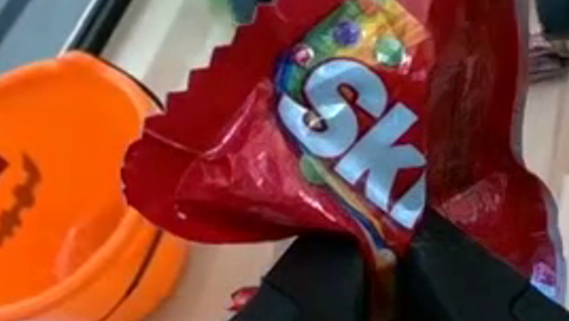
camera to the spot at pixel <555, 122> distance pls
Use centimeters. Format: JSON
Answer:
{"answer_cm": 48.6}
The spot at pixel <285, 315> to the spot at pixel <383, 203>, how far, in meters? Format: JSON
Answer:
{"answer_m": 0.028}
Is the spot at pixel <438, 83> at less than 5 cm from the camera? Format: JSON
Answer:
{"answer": false}
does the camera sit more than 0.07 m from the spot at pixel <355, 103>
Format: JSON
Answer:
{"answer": true}
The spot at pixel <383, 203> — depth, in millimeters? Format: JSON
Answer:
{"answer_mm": 91}
